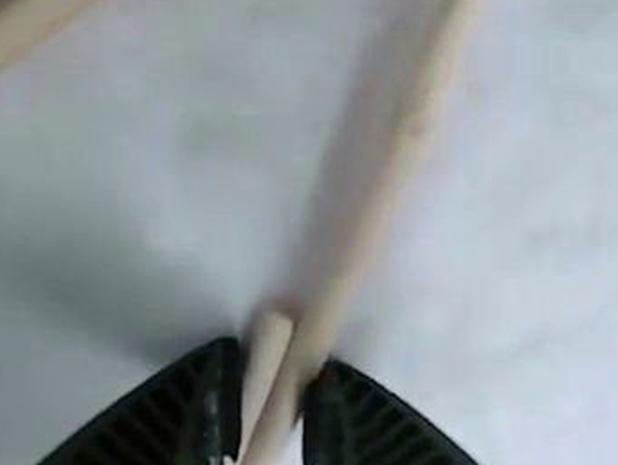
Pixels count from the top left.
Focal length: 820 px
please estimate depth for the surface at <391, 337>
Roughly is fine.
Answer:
Roughly 125 mm.
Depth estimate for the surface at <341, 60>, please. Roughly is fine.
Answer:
Roughly 106 mm.
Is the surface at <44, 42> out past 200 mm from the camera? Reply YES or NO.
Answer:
NO.
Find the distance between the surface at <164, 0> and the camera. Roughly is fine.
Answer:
Roughly 103 mm.
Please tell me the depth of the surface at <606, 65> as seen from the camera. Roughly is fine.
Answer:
Roughly 106 mm.
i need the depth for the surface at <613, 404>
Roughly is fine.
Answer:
Roughly 130 mm.
